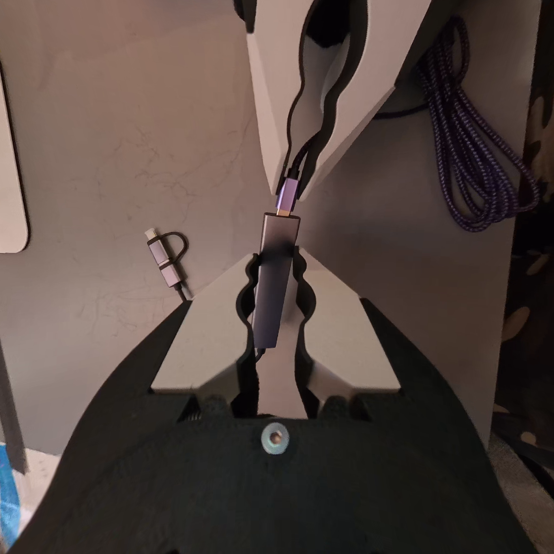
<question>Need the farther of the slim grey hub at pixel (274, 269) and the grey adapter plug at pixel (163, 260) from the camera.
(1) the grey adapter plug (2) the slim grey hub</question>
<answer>(1) the grey adapter plug</answer>
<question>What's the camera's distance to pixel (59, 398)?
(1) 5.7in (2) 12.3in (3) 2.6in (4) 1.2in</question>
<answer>(2) 12.3in</answer>
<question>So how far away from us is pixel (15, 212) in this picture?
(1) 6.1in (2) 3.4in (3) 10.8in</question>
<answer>(3) 10.8in</answer>
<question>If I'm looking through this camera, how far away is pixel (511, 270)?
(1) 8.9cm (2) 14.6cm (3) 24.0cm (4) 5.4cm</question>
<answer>(3) 24.0cm</answer>
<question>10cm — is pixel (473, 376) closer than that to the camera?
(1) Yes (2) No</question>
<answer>(2) No</answer>
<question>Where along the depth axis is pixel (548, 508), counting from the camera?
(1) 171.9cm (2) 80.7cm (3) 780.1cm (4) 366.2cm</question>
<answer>(2) 80.7cm</answer>
